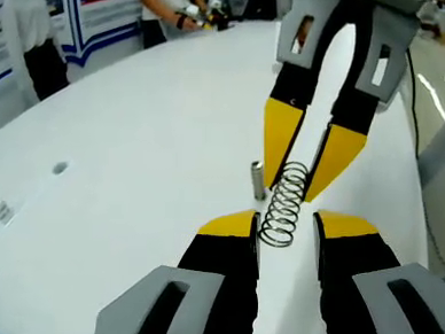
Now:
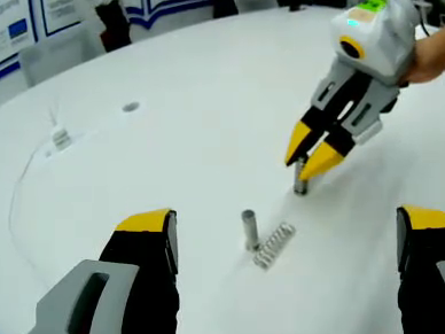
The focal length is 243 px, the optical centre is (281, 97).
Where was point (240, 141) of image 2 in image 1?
[167, 196]
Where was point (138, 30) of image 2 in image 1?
[74, 68]
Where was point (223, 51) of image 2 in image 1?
[149, 87]
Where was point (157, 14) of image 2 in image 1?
[89, 50]
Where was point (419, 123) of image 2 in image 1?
hidden
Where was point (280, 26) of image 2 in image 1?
[208, 50]
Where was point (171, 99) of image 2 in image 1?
[99, 152]
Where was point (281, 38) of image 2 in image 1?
[208, 63]
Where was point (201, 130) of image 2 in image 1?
[128, 187]
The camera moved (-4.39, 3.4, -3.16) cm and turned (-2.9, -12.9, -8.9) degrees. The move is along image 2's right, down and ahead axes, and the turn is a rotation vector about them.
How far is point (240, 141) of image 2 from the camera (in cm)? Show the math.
Same point in image 1: (167, 196)
Lens distortion: too large to triangulate
Depth by eye: about 35.6 cm
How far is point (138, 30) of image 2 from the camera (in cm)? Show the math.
Same point in image 1: (74, 68)
Lens distortion: too large to triangulate
Depth by eye: about 190.9 cm
